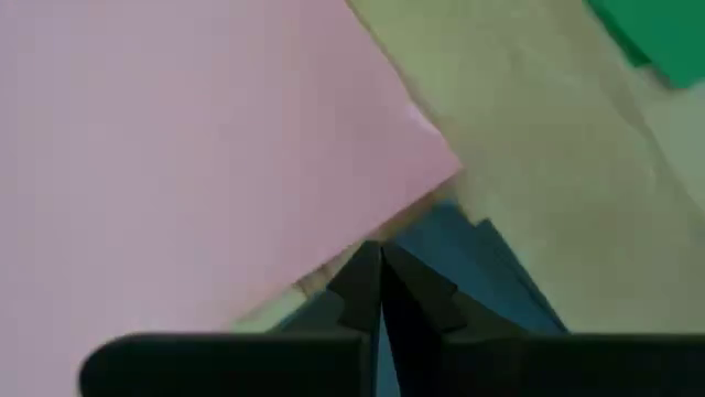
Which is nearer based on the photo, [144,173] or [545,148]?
[545,148]

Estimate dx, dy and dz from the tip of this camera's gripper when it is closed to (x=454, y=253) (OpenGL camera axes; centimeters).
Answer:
(2.5, 0.0, -1.2)

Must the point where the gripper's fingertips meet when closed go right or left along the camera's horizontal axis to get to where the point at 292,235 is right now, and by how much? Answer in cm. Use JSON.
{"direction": "left", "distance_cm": 3.3}

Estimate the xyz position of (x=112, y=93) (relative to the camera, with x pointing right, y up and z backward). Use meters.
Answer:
(-0.101, 0.045, -0.151)

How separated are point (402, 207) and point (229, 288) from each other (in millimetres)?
76

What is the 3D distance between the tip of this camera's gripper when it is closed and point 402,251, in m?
0.013

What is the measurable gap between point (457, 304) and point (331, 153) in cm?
7.9

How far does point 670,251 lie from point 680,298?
0.57 inches

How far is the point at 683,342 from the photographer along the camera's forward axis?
0.035 metres

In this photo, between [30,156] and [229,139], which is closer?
[229,139]

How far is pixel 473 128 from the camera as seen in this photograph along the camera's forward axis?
0.119 m

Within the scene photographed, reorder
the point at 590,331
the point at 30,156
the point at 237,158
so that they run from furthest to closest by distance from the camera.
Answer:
the point at 30,156, the point at 237,158, the point at 590,331

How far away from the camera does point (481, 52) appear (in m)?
0.117

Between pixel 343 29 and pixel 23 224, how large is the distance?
173mm

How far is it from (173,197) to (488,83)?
0.419ft

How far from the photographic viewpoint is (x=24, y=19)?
0.160 m

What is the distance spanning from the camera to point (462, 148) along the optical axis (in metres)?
0.121

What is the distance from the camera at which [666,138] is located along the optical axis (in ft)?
0.351

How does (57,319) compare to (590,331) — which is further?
(57,319)

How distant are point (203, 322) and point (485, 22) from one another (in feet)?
0.505

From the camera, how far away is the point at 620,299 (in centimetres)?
11.2

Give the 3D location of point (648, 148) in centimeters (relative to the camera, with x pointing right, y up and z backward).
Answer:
(9.1, 1.6, -10.8)

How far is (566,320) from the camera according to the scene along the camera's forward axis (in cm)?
11.6

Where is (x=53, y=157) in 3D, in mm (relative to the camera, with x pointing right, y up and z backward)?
(-135, 19, -161)

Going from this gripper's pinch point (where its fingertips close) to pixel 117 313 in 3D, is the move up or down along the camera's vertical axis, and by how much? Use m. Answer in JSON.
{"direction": "down", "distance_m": 0.032}

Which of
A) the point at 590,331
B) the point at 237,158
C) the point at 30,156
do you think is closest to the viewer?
the point at 590,331

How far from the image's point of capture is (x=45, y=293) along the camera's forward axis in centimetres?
16.7
